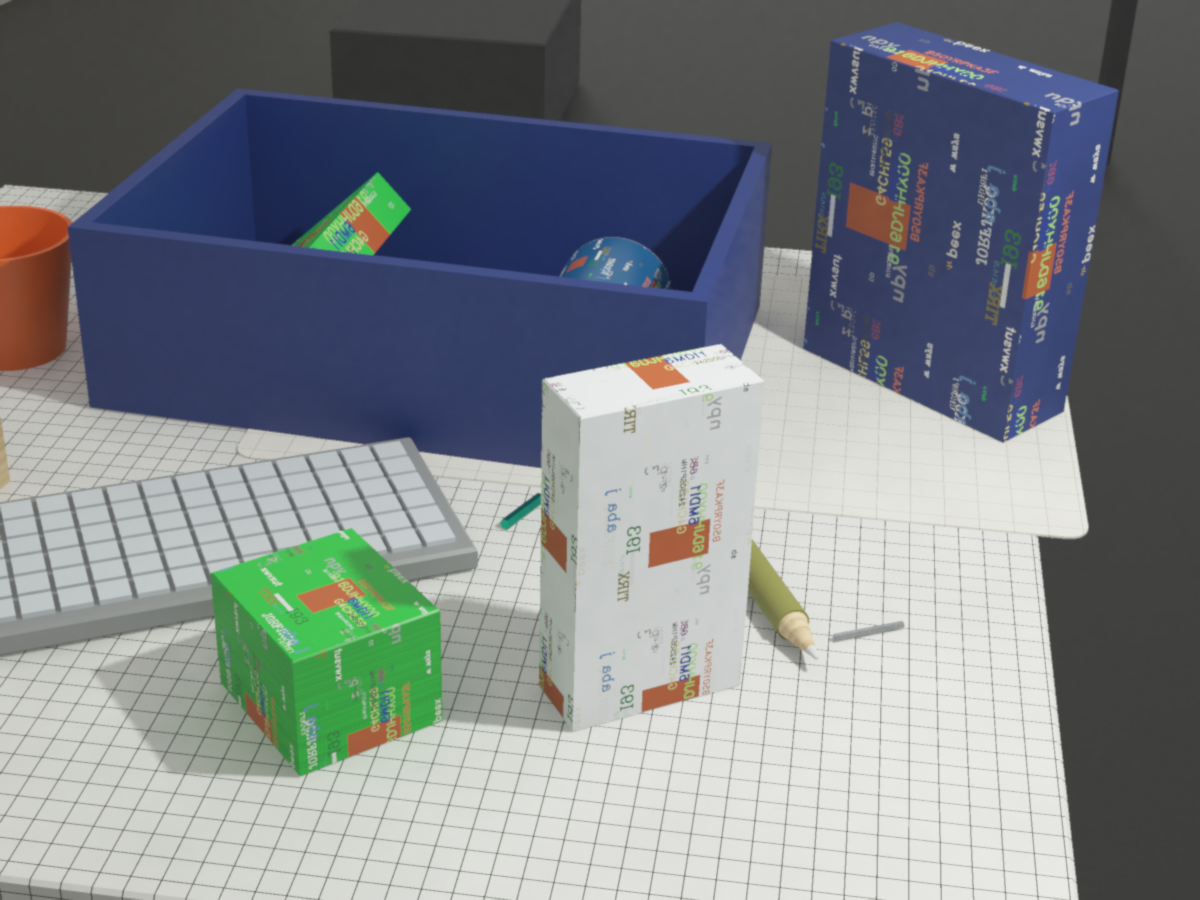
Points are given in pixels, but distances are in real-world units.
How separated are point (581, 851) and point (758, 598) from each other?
0.205m

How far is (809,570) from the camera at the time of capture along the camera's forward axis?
101.4cm

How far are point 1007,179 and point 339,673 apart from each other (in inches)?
19.51

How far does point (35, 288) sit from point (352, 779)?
46.7 cm

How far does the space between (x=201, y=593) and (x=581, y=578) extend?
0.734ft

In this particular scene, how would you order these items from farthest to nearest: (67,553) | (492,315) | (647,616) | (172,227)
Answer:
(172,227) → (492,315) → (67,553) → (647,616)

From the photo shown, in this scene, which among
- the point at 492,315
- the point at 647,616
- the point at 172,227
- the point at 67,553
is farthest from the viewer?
the point at 172,227

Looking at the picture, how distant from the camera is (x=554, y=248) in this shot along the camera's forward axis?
1307 millimetres

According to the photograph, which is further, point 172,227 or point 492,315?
point 172,227

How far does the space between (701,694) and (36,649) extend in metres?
0.333

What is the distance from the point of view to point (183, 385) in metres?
1.127

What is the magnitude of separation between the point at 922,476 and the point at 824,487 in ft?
0.203

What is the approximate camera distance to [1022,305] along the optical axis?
1095 mm

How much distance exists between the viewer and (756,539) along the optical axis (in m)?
1.040

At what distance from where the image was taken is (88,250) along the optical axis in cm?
109.5

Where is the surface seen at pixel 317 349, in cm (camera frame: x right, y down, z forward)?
(-16.6, -5.9, 109.4)

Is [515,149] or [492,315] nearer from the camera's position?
[492,315]

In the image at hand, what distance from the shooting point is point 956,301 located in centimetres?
113.2

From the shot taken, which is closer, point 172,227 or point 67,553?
point 67,553

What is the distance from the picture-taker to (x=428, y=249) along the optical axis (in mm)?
1329

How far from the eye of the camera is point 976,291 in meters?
1.118

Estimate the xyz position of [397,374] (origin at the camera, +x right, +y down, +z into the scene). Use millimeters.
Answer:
(-118, -44, 1090)

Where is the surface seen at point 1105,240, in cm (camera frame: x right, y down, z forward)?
(92.2, -38.2, 339.9)
